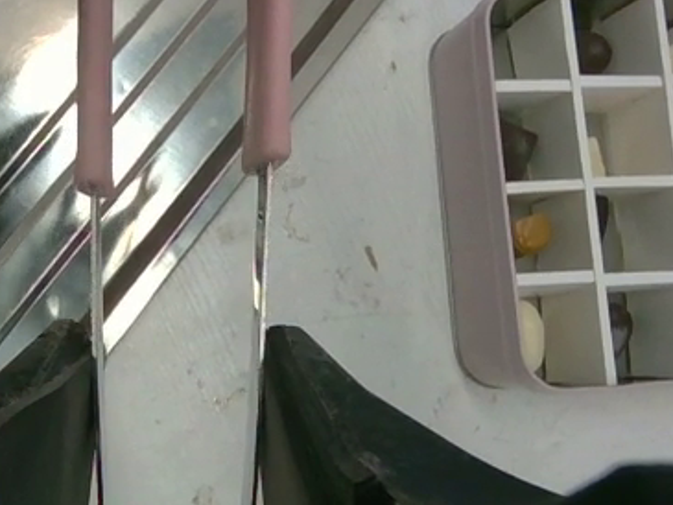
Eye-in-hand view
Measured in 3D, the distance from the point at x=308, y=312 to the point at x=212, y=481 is 0.090 m.
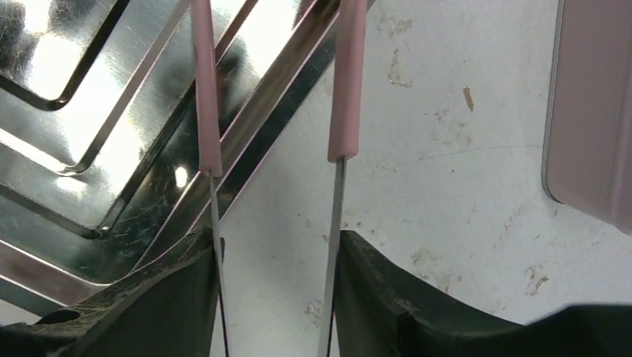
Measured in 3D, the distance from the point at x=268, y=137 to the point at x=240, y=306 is 0.095 m.
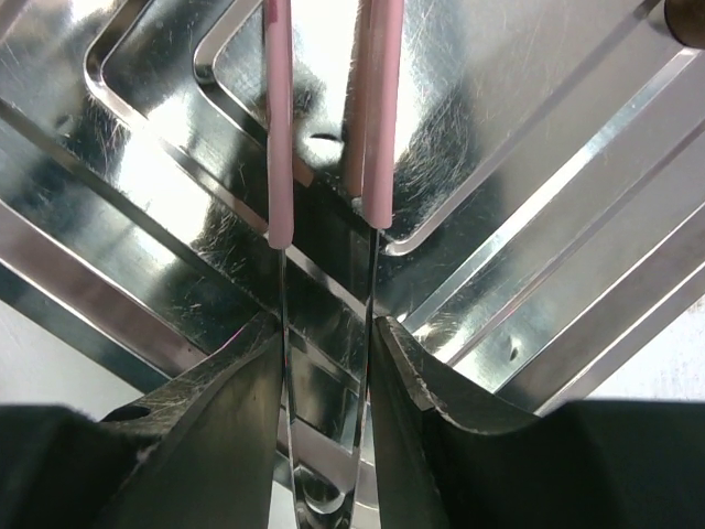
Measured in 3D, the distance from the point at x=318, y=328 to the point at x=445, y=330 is 0.046 m.
